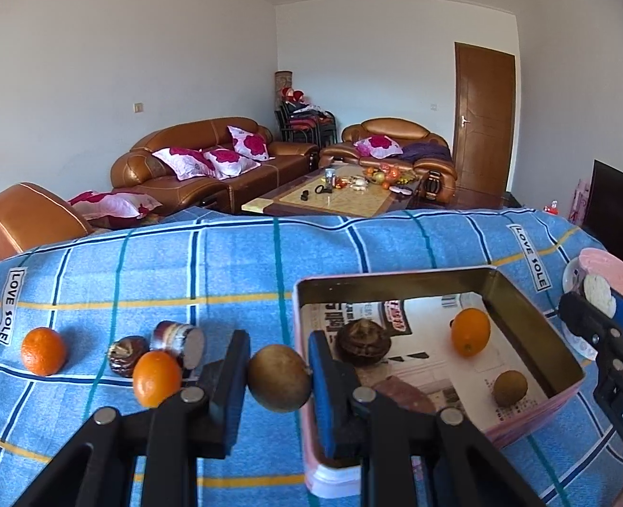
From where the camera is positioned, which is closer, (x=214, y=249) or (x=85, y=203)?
(x=214, y=249)

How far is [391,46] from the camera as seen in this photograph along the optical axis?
3.226 meters

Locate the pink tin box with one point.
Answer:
[530, 321]

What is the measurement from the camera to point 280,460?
5.49 inches

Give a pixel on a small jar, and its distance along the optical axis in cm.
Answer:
(180, 340), 18.4 cm

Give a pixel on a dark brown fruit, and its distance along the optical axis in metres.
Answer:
(363, 343), 0.197 metres

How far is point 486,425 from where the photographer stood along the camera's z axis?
14.8 cm

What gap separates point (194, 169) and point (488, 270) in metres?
2.080

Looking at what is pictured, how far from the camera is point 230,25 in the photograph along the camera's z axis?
2.724 metres

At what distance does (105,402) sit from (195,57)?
3374 millimetres

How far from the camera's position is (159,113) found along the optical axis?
2.253m

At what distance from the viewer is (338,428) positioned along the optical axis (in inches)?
2.72

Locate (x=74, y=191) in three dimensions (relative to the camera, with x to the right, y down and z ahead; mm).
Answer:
(-1811, -514, 1662)

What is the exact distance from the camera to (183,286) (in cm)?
24.4

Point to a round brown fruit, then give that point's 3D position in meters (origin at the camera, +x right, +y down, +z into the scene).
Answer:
(279,376), at (-0.011, 0.044, 0.097)

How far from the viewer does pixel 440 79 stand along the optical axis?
3216mm

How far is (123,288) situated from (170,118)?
282.1 cm

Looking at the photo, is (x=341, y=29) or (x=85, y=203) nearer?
(x=85, y=203)

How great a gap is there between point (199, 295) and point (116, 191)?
222.3cm

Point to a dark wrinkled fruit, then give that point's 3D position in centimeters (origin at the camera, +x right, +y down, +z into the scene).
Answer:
(127, 356), at (-13.6, 7.7, 17.6)

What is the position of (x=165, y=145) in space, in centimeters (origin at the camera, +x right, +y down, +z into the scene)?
(-122.1, -94.7, 214.3)

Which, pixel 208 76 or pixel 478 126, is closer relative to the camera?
pixel 208 76
